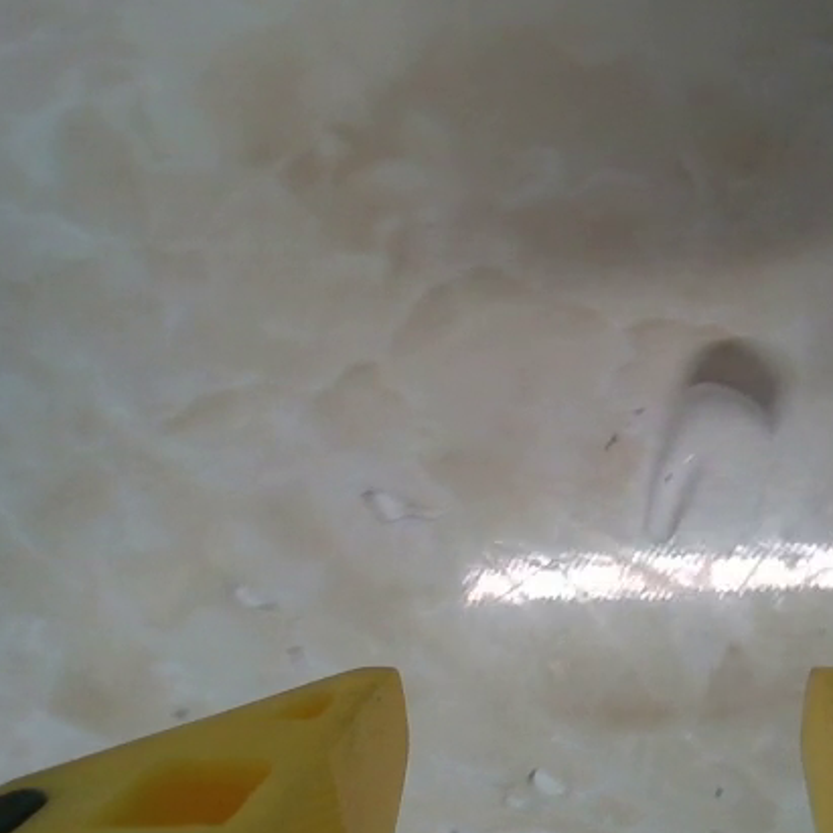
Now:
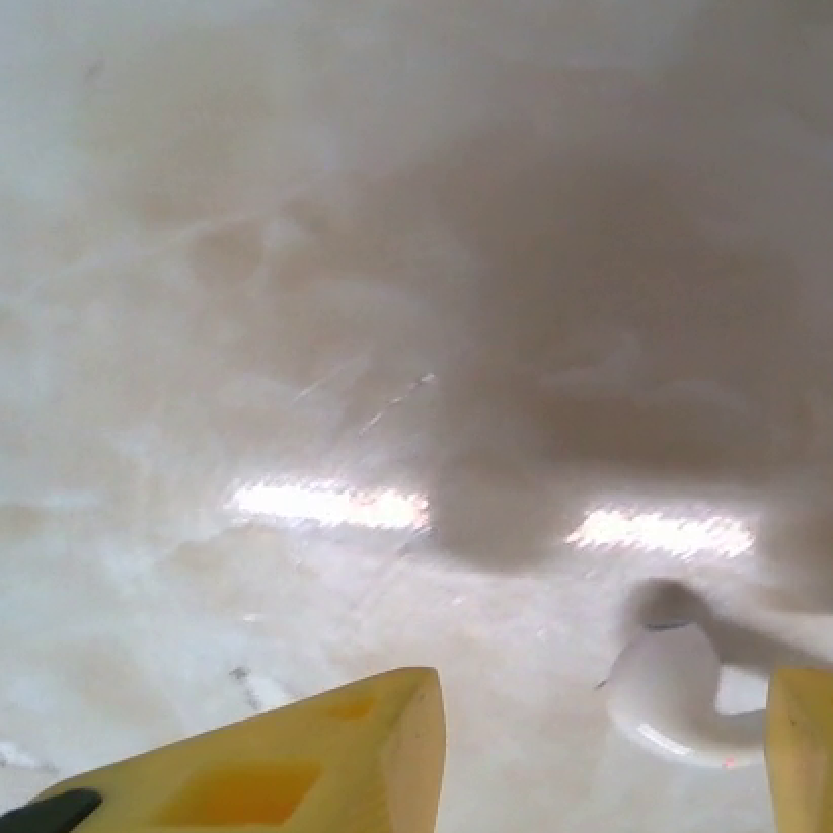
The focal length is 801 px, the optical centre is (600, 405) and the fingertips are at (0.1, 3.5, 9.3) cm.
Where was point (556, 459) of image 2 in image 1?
[531, 261]
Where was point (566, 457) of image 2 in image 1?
[537, 258]
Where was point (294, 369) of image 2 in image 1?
[357, 240]
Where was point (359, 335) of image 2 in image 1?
[390, 203]
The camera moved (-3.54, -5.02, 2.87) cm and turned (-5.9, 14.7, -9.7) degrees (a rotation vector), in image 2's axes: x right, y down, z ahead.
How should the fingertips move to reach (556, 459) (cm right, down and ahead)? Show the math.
Match in image 1: (531, 261)
Lens distortion: small
Without the rotation = (531, 261) rotated by (5.9, -14.7, 9.7) degrees = (346, 135)
Shift in y = 135 - 459 = -324 px
Pixels from centre = 135 - 405 = -270 px
Depth = (focal length × move down - pixels from centre × move ahead) / shift = (801 × (-5.02) - (-270) × 2.87) / (-324) = (-4021.02 - (-774.9)) / (-324) = -3246.12 / (-324) = 10.0 cm
Right of the camera = (x - centre x) × depth / focal length = (556 - 600) × 10.0 / 801 = -0.5 cm
Down from the camera = (y - centre y) × depth / focal length = (459 - 405) × 10.0 / 801 = 0.7 cm
Offset = (right, down, depth) - fingertips = (-0.5, 0.7, 10.0) - (0.1, 3.5, 9.3) = (-0.6, -2.8, 0.7) cm
Would the fingertips close on that exact spot? no
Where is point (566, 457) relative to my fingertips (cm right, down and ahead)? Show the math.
Match in image 1: (537, 258)
Lens distortion: small
Without the rotation = (537, 258) rotated by (5.9, -14.7, 9.7) degrees = (353, 133)
Shift in y = 133 - 457 = -324 px
Pixels from centre = 133 - 405 = -272 px
Depth = (focal length × move down - pixels from centre × move ahead) / shift = (801 × (-5.02) - (-272) × 2.87) / (-324) = (-4021.02 - (-780.64)) / (-324) = -3240.38 / (-324) = 10.0 cm
Right of the camera = (x - centre x) × depth / focal length = (566 - 600) × 10.0 / 801 = -0.4 cm
Down from the camera = (y - centre y) × depth / focal length = (457 - 405) × 10.0 / 801 = 0.6 cm
Offset = (right, down, depth) - fingertips = (-0.4, 0.6, 10.0) - (0.1, 3.5, 9.3) = (-0.5, -2.9, 0.7) cm
Would the fingertips close on that exact spot? no
